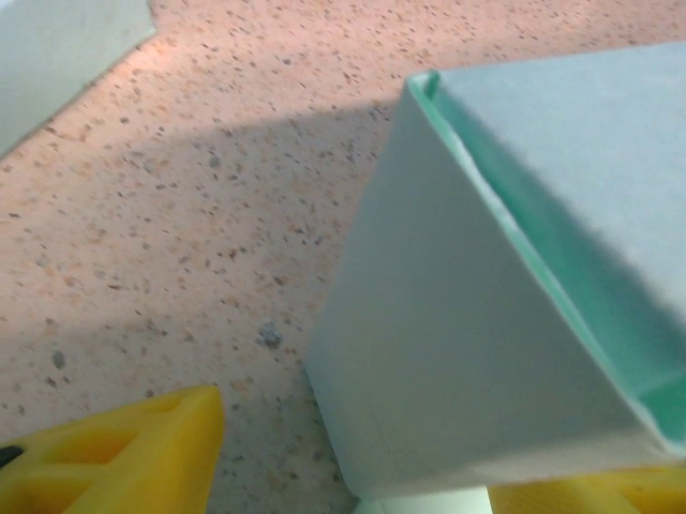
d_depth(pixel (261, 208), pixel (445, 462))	9.0cm
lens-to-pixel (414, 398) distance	7.2cm
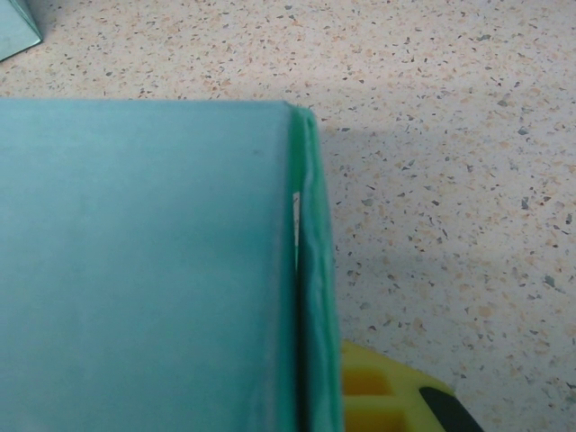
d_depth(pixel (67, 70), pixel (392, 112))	3.6cm
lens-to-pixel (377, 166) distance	15.5cm
